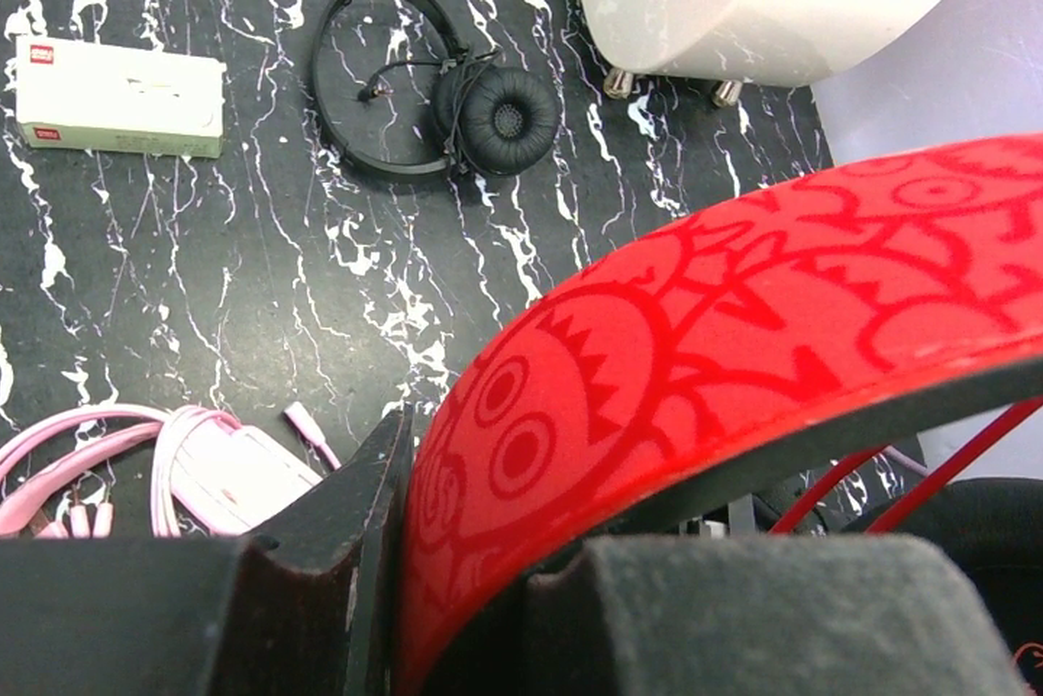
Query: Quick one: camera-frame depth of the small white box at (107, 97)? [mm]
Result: It's about 369 millimeters away.
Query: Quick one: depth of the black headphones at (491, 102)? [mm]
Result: It's about 424 millimeters away.
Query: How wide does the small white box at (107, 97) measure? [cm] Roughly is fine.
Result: Probably around 6 centimeters.
